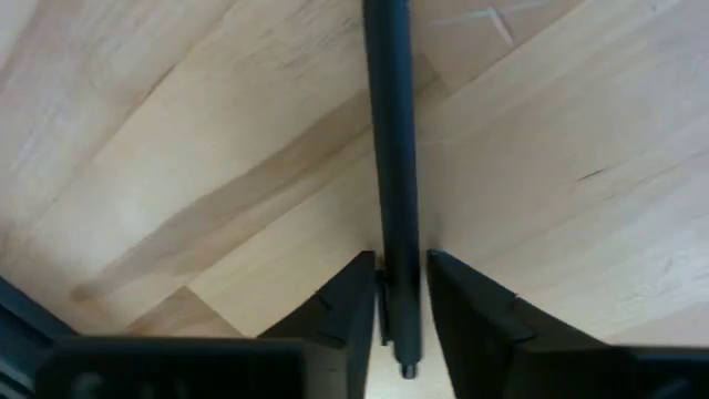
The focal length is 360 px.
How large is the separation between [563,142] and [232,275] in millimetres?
95

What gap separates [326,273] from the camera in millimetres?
103

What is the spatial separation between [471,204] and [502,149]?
1.5 cm

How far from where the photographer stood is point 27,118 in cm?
9.0

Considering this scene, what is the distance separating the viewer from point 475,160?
85mm

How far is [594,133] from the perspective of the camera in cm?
7.9

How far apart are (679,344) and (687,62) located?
0.081m

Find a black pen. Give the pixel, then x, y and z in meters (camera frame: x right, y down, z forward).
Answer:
(392, 166), at (0.008, -0.008, 0.080)

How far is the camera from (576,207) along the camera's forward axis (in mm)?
87

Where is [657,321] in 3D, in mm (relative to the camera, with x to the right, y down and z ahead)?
(85, 34, 100)

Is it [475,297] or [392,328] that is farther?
[392,328]

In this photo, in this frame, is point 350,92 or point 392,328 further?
point 392,328

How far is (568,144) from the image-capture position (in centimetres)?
8.1

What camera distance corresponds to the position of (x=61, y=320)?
12.4cm

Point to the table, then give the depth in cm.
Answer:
[166,166], 9.3 cm

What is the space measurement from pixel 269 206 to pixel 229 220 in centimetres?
1.3

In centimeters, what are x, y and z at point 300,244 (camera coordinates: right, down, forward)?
(-1.6, 1.1, 10.0)

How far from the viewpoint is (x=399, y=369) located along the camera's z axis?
0.116 metres
